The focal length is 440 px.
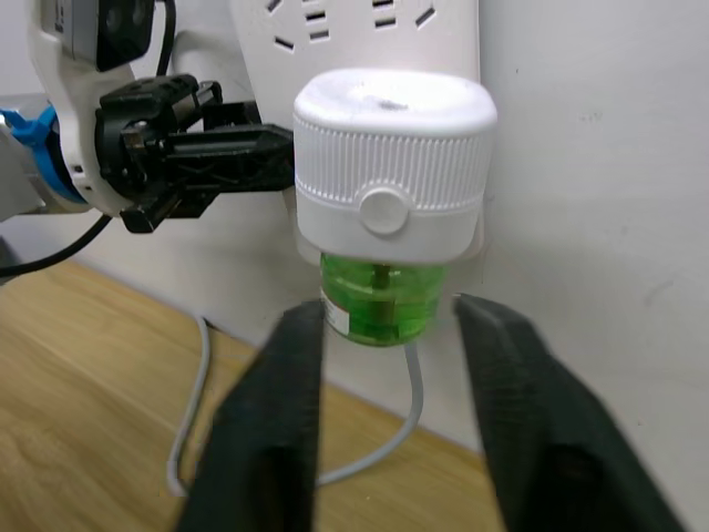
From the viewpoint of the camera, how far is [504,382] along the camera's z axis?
74 mm

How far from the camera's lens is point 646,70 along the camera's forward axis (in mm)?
150

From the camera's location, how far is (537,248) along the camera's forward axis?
0.206m

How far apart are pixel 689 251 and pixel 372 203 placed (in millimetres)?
148

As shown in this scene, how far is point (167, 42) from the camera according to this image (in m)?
0.255

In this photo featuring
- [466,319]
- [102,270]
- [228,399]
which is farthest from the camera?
[102,270]

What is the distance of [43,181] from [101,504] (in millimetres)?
244

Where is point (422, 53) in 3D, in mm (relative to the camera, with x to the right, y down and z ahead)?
(24, -79, 153)

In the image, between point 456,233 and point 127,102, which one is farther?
point 127,102

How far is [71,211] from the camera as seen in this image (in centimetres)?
21.3

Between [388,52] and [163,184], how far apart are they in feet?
0.358

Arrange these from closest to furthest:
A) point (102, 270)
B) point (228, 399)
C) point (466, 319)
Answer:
point (228, 399) → point (466, 319) → point (102, 270)

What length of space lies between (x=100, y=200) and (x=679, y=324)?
0.869 feet

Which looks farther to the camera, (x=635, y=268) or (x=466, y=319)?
(x=635, y=268)

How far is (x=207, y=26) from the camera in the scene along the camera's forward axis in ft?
0.788

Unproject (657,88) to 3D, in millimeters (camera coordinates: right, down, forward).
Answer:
(108, -66, 151)

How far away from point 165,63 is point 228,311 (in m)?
0.230

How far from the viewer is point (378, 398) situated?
14.42 inches

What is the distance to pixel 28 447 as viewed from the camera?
0.355 meters

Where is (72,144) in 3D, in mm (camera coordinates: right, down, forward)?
(-118, -53, 176)

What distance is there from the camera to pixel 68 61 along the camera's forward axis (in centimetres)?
16.5

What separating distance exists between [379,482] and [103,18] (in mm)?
317

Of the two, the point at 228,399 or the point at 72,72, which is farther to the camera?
the point at 72,72
